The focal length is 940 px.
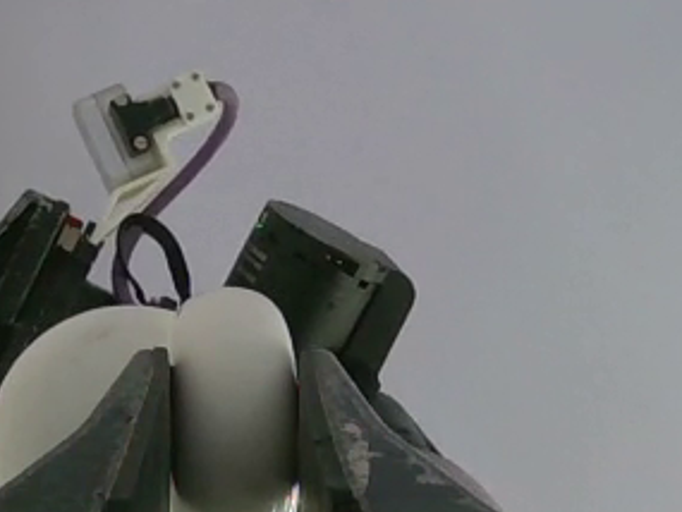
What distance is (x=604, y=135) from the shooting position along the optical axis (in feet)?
3.143

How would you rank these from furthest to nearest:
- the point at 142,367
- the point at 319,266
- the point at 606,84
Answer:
the point at 606,84, the point at 319,266, the point at 142,367

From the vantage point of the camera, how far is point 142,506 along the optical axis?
9.7 cm

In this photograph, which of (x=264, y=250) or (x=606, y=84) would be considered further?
(x=606, y=84)

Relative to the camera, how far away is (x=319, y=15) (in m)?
0.910

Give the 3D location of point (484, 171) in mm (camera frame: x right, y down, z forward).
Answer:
(138, -83, 927)

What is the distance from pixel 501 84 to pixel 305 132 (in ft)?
0.670

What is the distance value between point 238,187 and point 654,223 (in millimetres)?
416

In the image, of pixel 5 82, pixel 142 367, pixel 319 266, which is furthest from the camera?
pixel 5 82

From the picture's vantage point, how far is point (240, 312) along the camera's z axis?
14.5 centimetres

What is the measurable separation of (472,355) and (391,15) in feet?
1.115

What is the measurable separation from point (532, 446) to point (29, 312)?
65.4 cm

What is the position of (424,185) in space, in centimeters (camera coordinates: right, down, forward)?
(7.9, -6.8, 91.3)

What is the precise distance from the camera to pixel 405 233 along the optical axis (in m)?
0.903

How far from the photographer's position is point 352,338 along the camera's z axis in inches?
14.84

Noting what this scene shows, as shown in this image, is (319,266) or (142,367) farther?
(319,266)

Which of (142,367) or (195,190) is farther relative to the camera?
(195,190)

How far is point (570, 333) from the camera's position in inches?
36.49

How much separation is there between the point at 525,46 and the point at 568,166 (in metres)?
0.127

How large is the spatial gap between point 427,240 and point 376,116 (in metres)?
0.129

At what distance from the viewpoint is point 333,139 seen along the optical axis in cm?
89.9

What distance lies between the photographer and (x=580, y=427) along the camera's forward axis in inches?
36.15

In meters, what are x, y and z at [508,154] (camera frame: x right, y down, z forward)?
(0.162, -0.100, 0.934)
